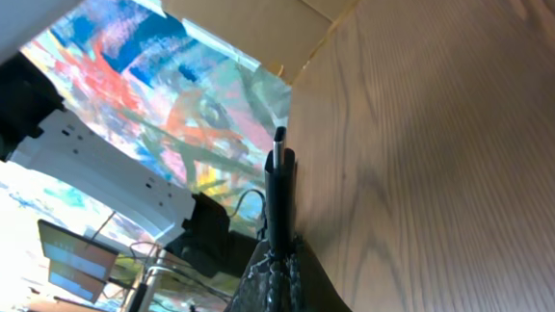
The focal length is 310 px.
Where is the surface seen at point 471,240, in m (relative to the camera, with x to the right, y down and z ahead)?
(0.146, 0.063, 0.235)

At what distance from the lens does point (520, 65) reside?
0.263m

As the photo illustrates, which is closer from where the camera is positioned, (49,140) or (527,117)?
(527,117)

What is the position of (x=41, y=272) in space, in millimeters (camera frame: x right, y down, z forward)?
(-1833, 903, 2403)

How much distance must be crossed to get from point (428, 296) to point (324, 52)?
0.625 metres

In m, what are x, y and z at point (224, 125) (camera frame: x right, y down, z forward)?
(-0.185, -0.105, 1.077)

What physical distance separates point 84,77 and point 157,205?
85.1 cm

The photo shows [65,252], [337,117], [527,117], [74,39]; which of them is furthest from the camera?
[65,252]

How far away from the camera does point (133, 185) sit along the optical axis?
1.218 feet

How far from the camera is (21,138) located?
306mm

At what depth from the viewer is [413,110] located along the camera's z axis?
1.190 feet

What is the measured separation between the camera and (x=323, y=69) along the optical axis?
0.705 m

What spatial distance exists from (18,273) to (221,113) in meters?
2.645

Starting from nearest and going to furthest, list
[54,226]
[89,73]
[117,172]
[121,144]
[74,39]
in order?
1. [117,172]
2. [74,39]
3. [89,73]
4. [121,144]
5. [54,226]

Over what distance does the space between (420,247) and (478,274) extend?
5.5cm

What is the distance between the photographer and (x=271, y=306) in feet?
0.223

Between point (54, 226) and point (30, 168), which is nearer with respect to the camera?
point (30, 168)

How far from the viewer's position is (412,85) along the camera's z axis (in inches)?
15.14

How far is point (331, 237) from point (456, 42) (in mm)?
269

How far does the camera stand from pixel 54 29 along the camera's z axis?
89.6cm

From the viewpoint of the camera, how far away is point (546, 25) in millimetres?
259

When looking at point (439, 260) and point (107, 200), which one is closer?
point (439, 260)

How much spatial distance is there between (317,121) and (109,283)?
216.9cm
